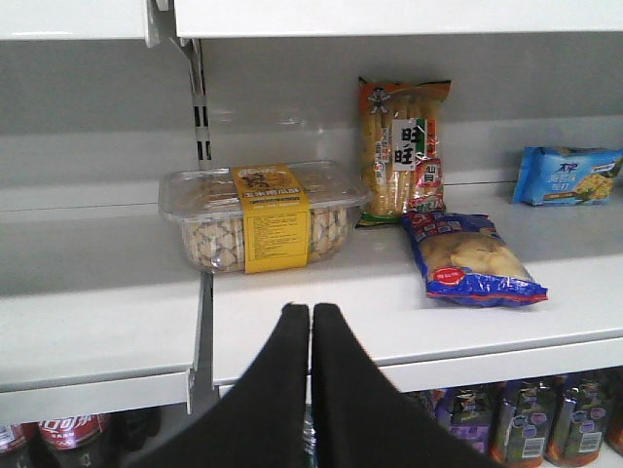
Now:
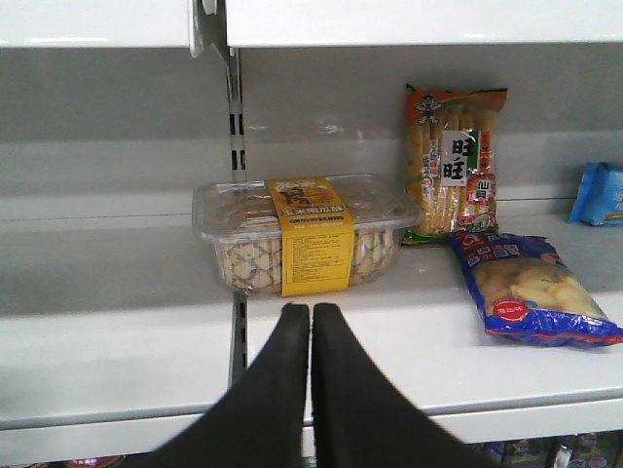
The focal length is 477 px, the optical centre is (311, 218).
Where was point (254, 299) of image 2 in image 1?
[220, 277]
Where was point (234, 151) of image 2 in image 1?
[199, 142]
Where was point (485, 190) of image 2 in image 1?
[432, 174]
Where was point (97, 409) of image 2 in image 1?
[74, 374]
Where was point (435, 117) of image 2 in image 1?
[385, 107]
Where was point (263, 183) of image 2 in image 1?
[227, 171]
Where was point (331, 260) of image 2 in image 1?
[290, 238]
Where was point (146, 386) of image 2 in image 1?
[119, 353]
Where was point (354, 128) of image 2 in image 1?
[312, 119]
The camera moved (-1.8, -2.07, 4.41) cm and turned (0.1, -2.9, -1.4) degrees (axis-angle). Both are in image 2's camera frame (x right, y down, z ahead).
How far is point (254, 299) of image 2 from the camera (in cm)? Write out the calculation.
Match in image 1: (220, 277)
Lens distortion: small
With the camera's turn undone = (220, 277) rotated by (-0.1, 2.9, 1.4) degrees = (243, 275)
Parallax in y = 275 - 299 = -24 px
Pixels from centre = 275 - 218 = 57 px
Depth = (focal length * move down - pixels from centre * move ahead) / parallax = (477 * (-2.07) - 57 * 4.41) / (-24) = (-987.39 - 251.37) / (-24) = -1238.76 / (-24) = 51.6 cm
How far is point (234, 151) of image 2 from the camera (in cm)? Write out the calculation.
Match in image 1: (199, 142)
Lens distortion: small
With the camera's turn undone = (199, 142) rotated by (-0.1, 2.9, 1.4) degrees = (226, 141)
Parallax in y = 141 - 151 = -10 px
Pixels from centre = 141 - 218 = -77 px
Depth = (focal length * move down - pixels from centre * move ahead) / parallax = (477 * (-2.07) - (-77) * 4.41) / (-10) = (-987.39 - (-339.57)) / (-10) = -647.82 / (-10) = 64.8 cm
